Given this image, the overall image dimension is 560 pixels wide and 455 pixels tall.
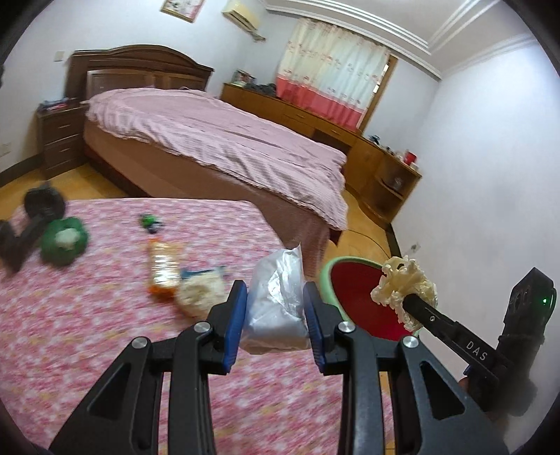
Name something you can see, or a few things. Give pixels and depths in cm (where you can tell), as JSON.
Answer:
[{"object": "bed", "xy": [217, 147], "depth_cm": 95.8}, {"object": "pale crumpled wad", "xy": [199, 294], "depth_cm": 21.9}, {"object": "counter", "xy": [87, 332]}, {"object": "orange snack wrapper", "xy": [161, 270], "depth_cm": 25.0}, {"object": "clear plastic bag", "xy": [277, 304]}, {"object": "green plush toy", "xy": [63, 241]}]

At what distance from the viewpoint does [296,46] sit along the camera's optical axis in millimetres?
2471

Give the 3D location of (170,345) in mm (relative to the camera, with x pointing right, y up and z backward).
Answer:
(-43, -46, -70)

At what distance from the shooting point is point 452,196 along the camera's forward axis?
1.280 metres

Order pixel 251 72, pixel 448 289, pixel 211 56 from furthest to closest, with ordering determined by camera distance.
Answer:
pixel 251 72 > pixel 211 56 > pixel 448 289

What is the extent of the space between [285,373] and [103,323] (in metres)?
0.229

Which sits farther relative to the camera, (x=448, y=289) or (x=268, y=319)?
(x=448, y=289)

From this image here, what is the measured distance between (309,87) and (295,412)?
358.5cm

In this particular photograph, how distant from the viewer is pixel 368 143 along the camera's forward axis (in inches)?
102.26

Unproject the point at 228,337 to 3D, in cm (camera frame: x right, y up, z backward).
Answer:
(-1.9, -4.0, -7.3)

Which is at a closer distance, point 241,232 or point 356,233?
point 241,232

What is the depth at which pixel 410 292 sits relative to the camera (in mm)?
179

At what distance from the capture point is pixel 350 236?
6.256 feet

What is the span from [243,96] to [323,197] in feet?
9.664

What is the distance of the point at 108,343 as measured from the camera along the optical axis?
0.522ft

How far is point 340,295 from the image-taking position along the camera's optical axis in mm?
505

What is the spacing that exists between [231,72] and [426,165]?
3239mm

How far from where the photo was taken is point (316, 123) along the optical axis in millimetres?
2816
